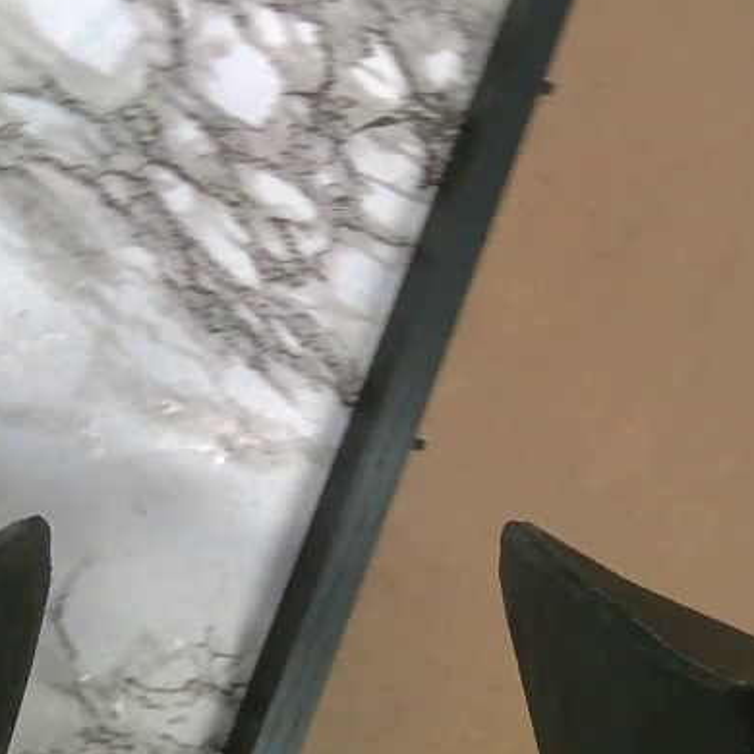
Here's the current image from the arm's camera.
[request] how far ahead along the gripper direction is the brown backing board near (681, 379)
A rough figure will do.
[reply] Close to 11 cm.
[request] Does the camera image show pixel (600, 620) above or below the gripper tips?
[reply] In the camera image, pixel (600, 620) is below the gripper tips.
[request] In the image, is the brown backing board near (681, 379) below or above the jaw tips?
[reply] In the image, the brown backing board near (681, 379) is above the jaw tips.
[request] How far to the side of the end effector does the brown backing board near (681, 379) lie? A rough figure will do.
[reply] Roughly 14 cm right for the brown backing board near (681, 379).
